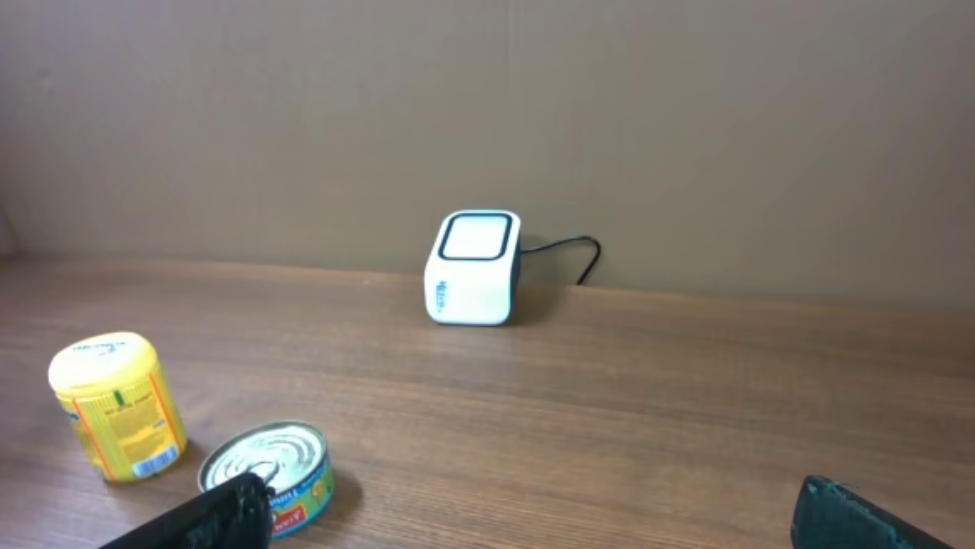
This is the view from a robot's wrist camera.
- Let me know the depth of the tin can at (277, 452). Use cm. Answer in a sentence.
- The z-distance from the camera to the tin can at (277, 452) is 34.0 centimeters.
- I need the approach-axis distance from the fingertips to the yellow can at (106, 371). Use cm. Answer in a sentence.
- The approach depth from the fingertips to the yellow can at (106, 371) is about 21.4 centimeters.
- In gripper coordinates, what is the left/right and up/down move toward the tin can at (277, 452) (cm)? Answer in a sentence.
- The sideways and vertical offset from the gripper's axis to the tin can at (277, 452) is 16.1 centimeters to the left and 15.7 centimeters down.
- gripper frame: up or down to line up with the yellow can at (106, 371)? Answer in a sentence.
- In the gripper frame, the vertical direction toward the yellow can at (106, 371) is down.
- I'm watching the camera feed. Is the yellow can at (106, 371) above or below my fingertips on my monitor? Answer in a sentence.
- The yellow can at (106, 371) appears above the fingertips in the 2D image.
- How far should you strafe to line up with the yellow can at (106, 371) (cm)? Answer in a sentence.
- The left/right displacement of the yellow can at (106, 371) relative to the tool tip is 26.7 centimeters to the left.
